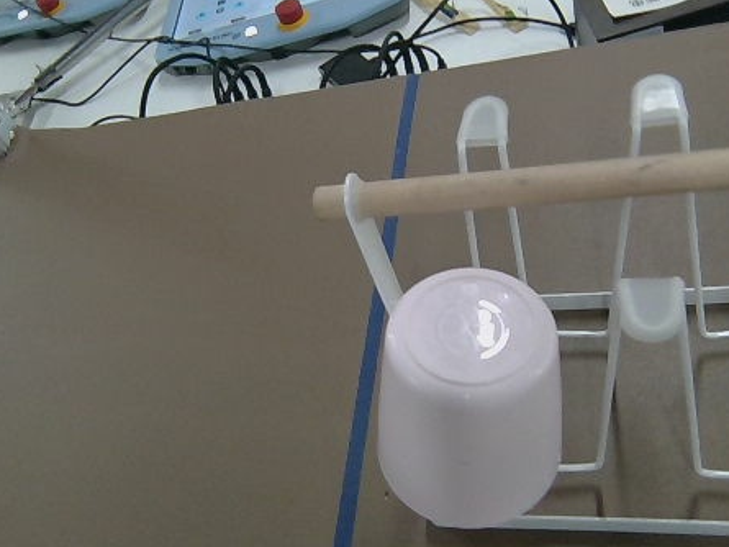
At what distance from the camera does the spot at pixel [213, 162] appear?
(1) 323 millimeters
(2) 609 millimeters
2
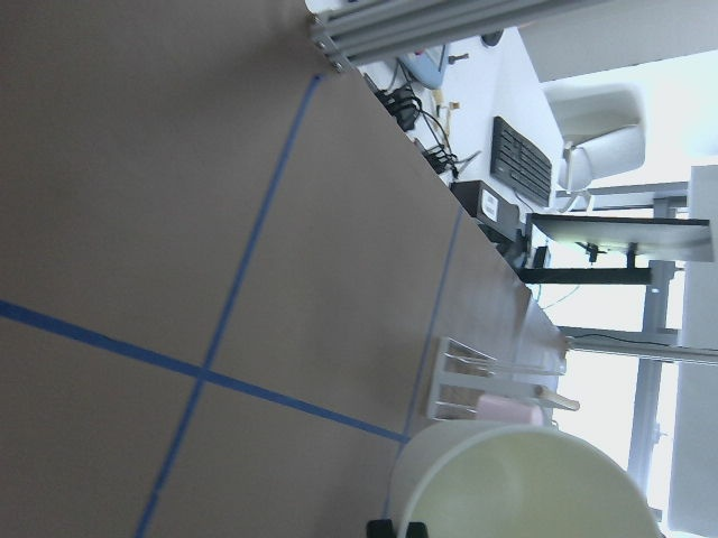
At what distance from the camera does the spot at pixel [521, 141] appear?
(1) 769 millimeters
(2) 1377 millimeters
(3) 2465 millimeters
2
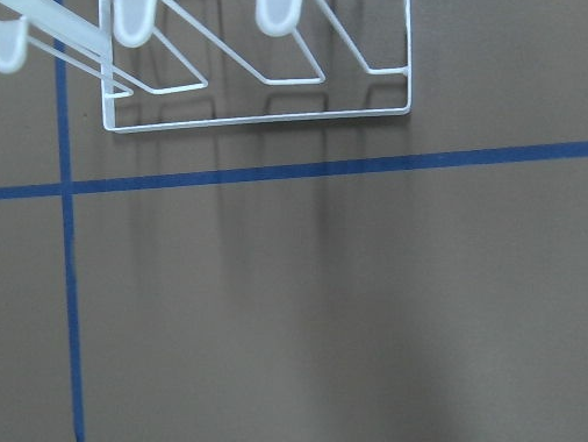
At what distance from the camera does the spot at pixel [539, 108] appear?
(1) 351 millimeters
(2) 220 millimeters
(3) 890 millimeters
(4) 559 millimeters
1
